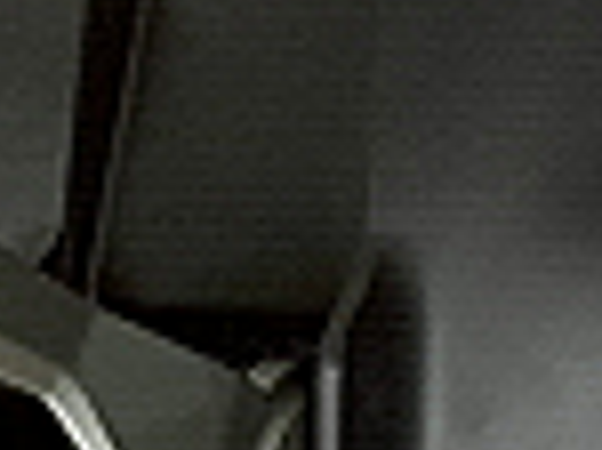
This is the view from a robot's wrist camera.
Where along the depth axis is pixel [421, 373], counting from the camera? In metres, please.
0.337 m
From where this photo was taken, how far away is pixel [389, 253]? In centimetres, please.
34.7 cm
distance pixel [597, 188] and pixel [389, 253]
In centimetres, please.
10.2 cm
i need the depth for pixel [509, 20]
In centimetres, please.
33.1 cm
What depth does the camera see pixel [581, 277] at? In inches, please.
12.4 in
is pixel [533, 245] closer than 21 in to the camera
yes
